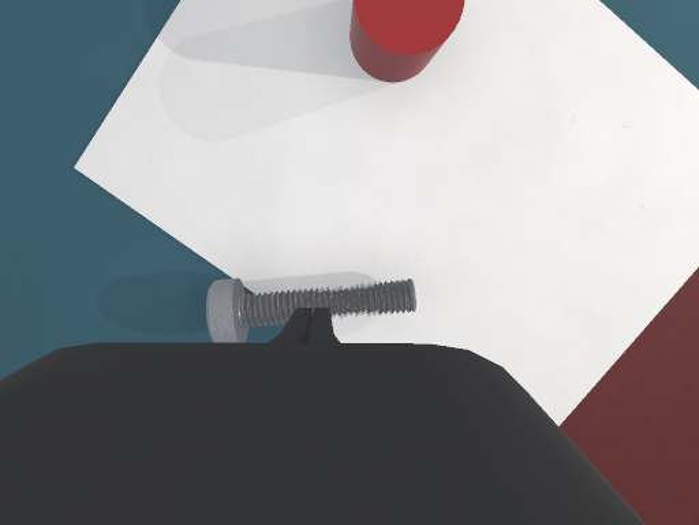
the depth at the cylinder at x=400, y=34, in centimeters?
20.0
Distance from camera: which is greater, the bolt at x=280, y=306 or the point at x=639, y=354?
point at x=639, y=354
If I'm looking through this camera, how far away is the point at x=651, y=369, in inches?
41.6
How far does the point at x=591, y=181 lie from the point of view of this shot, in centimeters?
27.0
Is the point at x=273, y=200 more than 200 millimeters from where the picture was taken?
Yes
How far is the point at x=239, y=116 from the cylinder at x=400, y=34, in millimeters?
104
